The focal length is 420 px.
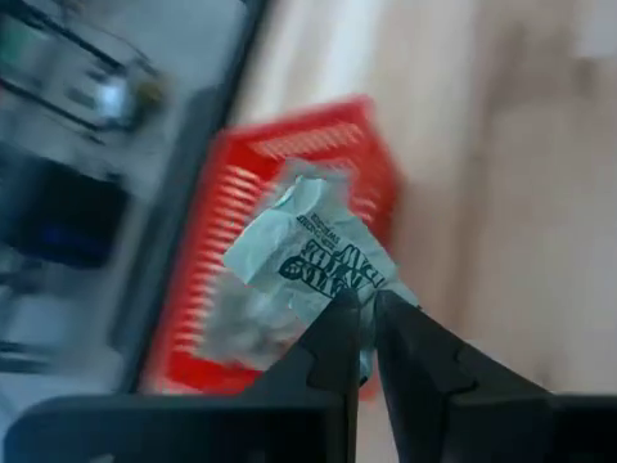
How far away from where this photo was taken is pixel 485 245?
192 millimetres

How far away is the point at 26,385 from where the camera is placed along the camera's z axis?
257.8 cm

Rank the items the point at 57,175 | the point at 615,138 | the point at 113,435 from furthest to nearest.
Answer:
1. the point at 57,175
2. the point at 615,138
3. the point at 113,435

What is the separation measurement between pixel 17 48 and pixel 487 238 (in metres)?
4.52

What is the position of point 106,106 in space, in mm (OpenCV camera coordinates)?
(-1387, -861, 2926)

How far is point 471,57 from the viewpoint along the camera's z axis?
23.4 centimetres

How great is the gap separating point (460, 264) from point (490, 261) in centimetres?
1.4

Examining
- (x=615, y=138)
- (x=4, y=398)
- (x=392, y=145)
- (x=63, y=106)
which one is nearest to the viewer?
(x=615, y=138)

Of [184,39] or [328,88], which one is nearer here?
[328,88]

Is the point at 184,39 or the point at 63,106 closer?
the point at 184,39

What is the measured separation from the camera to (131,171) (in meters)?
2.64

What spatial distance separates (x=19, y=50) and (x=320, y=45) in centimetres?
432.9

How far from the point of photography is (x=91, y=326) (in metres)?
2.28

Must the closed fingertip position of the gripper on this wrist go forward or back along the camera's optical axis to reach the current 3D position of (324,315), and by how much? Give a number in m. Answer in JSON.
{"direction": "back", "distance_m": 0.021}

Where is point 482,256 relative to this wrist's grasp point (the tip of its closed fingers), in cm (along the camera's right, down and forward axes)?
(6.6, -0.8, 8.2)

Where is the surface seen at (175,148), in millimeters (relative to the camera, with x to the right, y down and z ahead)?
(-736, -460, 2355)

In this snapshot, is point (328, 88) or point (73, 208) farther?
point (73, 208)

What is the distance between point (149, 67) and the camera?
116.57 inches

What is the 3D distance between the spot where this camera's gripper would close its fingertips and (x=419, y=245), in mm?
115

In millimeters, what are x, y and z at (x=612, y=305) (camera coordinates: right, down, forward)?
(116, 28, 151)

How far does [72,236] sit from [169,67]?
1.28 metres

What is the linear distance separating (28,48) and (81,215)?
231.8cm

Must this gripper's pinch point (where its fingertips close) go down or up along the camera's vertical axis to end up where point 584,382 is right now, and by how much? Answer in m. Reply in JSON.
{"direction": "down", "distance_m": 0.036}

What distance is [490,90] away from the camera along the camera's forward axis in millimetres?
218

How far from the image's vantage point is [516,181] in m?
0.19

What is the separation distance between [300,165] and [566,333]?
0.551ft

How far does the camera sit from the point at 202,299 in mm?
245
